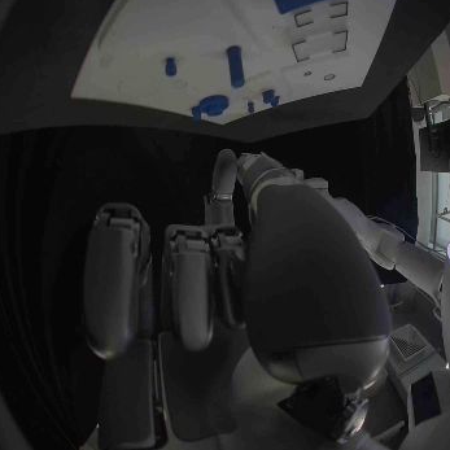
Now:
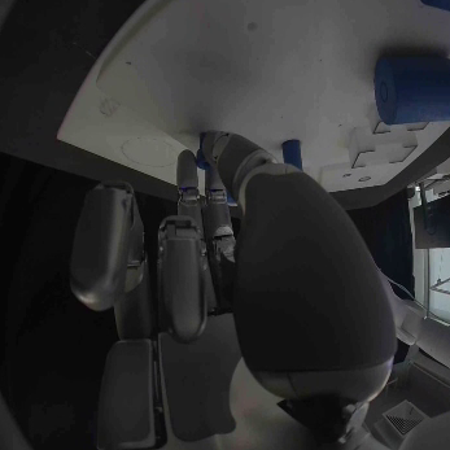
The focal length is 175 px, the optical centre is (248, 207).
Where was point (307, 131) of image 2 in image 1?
[240, 37]
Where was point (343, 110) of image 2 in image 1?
[267, 15]
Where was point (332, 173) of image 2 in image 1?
[293, 72]
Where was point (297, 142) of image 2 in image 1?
[238, 47]
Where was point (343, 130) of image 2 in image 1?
[277, 30]
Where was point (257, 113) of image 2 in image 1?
[197, 35]
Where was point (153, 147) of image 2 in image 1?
[141, 80]
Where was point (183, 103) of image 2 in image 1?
[150, 43]
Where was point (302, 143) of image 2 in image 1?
[242, 47]
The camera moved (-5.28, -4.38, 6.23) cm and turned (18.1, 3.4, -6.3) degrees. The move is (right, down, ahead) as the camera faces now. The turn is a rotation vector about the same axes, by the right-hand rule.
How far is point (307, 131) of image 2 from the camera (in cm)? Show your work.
Match in image 1: (240, 37)
Lens distortion: too large to triangulate
Depth ≈ 12.9 cm
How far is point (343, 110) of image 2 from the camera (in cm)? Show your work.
Match in image 1: (267, 15)
Lens distortion: too large to triangulate
Depth ≈ 12.3 cm
